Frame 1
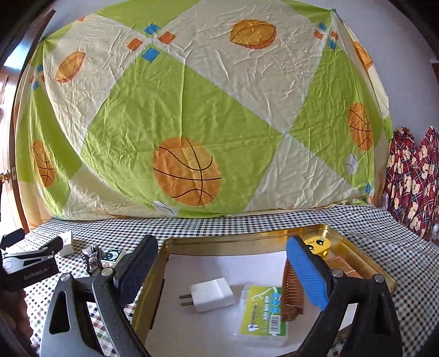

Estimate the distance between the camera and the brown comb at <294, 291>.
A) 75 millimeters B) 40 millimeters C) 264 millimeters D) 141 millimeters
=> D) 141 millimeters
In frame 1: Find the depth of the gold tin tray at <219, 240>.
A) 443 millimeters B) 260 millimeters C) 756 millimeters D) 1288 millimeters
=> B) 260 millimeters
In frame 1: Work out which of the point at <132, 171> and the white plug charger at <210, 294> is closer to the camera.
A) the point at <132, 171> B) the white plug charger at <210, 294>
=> B) the white plug charger at <210, 294>
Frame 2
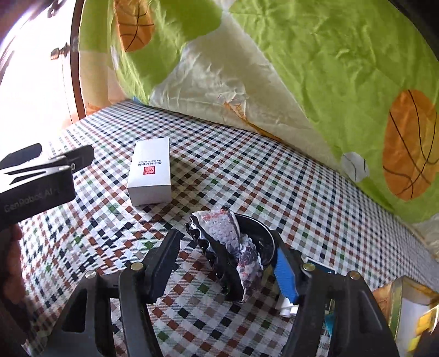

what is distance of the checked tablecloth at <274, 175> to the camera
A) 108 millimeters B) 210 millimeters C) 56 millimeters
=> B) 210 millimeters
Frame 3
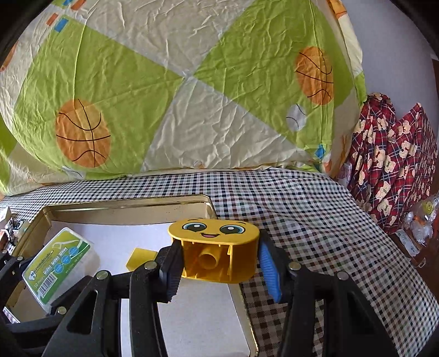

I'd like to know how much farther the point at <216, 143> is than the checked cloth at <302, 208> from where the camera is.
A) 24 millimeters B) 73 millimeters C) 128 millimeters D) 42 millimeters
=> B) 73 millimeters
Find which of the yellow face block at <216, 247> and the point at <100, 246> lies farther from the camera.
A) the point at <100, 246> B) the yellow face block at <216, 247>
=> A) the point at <100, 246>
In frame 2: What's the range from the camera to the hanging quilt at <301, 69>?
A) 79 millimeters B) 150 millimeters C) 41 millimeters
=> B) 150 millimeters
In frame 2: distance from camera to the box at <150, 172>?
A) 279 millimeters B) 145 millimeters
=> B) 145 millimeters
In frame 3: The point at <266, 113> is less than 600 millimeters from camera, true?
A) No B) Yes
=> B) Yes
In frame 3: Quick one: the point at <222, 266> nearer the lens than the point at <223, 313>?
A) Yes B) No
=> A) Yes
